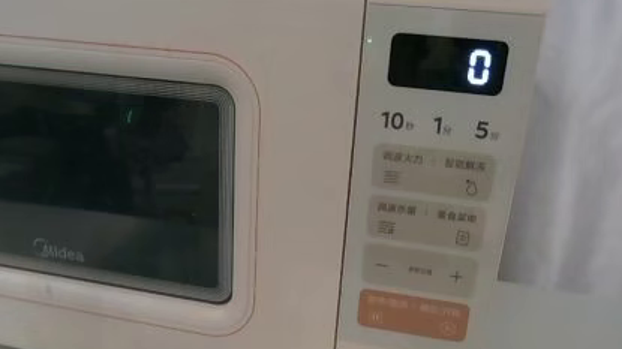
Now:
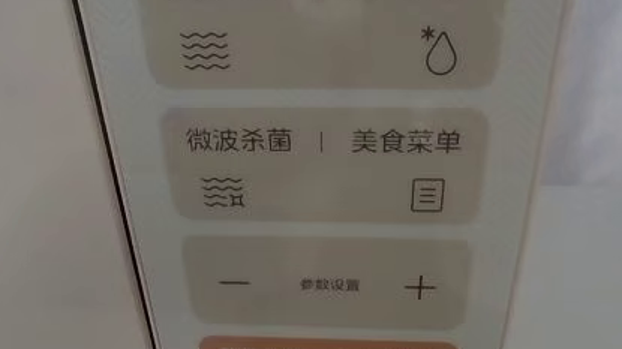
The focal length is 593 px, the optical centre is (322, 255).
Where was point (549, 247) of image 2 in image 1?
[532, 321]
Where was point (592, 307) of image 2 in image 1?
out of view
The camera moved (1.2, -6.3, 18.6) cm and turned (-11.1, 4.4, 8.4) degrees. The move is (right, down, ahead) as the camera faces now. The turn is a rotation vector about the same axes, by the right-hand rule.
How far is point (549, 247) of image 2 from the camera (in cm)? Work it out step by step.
Same point in image 1: (532, 321)
Lens distortion: small
Without the rotation = (532, 321) rotated by (11.1, -4.4, -8.4) degrees = (481, 178)
Disparity in y = 178 - 247 = -69 px
Pixels from centre = 178 - 255 = -77 px
Depth = (focal length × move down - pixels from centre × move ahead) / disparity = (593 × (-6.3) - (-77) × 18.6) / (-69) = (-3735.9 - (-1432.2)) / (-69) = -2303.7 / (-69) = 33.4 cm
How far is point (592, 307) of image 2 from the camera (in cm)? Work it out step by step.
Same point in image 1: out of view, so can't triangulate
Depth by eye ≈ 29.3 cm
